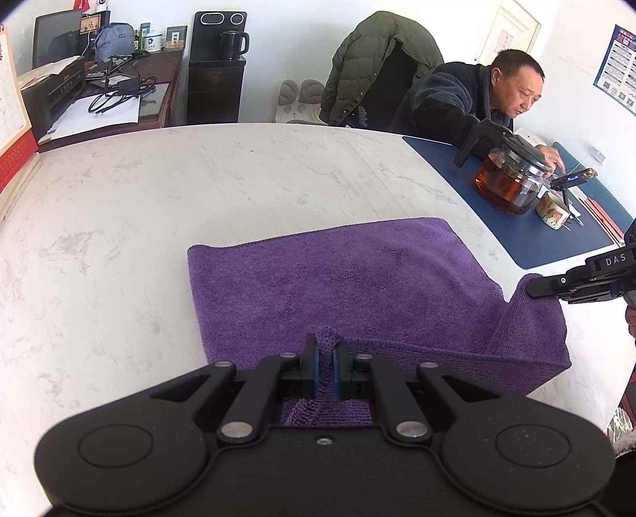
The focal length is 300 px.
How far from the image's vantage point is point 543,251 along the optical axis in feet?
1.456

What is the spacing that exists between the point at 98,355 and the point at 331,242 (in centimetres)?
24.8

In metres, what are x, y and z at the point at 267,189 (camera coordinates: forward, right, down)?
(0.354, -0.072, -0.104)

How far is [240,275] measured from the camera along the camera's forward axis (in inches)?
10.06

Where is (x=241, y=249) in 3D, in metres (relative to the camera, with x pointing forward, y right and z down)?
(0.274, -0.081, -0.023)

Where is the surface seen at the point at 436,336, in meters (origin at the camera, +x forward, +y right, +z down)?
(0.258, 0.103, 0.058)

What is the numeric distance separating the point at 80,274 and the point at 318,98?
194.3 centimetres

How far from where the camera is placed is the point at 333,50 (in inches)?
60.97

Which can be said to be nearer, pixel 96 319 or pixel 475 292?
pixel 96 319

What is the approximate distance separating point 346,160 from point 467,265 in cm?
24.9

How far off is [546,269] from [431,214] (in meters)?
0.237

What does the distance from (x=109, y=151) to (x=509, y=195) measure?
0.694 metres

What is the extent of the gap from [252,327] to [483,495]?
0.208 metres

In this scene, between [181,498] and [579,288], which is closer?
[181,498]

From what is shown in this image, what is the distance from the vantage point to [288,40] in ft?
4.621

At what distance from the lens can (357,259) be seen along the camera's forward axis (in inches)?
11.90

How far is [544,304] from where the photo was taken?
0.704 feet

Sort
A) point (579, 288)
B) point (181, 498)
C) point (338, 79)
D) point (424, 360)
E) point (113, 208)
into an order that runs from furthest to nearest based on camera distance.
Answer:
point (338, 79), point (113, 208), point (579, 288), point (424, 360), point (181, 498)

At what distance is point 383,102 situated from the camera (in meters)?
1.221

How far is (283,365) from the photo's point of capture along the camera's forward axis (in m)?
0.099

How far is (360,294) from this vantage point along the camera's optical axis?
27.3 cm

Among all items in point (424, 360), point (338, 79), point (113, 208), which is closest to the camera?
point (424, 360)

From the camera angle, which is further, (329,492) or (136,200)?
(136,200)
